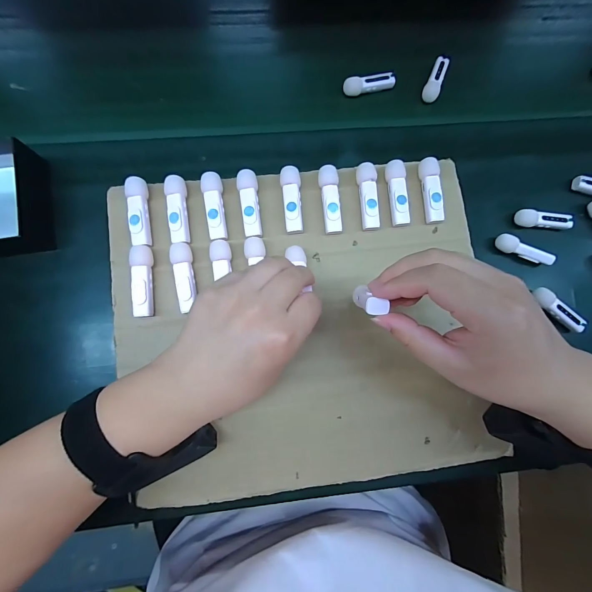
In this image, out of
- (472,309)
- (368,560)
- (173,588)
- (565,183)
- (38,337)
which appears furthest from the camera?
(565,183)

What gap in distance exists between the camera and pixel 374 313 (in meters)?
0.209

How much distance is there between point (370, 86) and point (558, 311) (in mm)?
343

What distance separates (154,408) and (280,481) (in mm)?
144

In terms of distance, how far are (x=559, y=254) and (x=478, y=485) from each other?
0.359 metres

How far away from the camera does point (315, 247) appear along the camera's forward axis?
30.1 centimetres

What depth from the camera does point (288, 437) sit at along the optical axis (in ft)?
0.906

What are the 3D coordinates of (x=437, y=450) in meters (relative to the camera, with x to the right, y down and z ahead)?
(0.130, 0.142, 0.282)

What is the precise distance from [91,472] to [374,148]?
39.5 centimetres

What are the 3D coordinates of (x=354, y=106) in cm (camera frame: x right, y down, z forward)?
(7.3, -23.6, 38.2)

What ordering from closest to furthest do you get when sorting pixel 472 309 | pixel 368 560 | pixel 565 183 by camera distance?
pixel 472 309 < pixel 368 560 < pixel 565 183

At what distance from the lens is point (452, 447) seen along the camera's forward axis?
284 millimetres

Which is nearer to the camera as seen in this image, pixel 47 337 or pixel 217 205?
pixel 217 205

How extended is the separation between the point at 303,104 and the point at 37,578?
4.460 ft

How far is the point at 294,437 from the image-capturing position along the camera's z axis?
27.7cm

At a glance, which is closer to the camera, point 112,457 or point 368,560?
point 112,457

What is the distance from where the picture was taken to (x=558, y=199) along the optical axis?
1.244 ft

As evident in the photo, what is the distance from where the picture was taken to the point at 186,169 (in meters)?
0.341

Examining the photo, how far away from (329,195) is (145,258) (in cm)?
18.0

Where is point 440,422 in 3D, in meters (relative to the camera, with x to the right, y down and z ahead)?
(0.135, 0.118, 0.284)

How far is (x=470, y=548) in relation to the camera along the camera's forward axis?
0.456 metres

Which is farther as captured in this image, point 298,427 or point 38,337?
point 38,337

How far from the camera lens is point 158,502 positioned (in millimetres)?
268
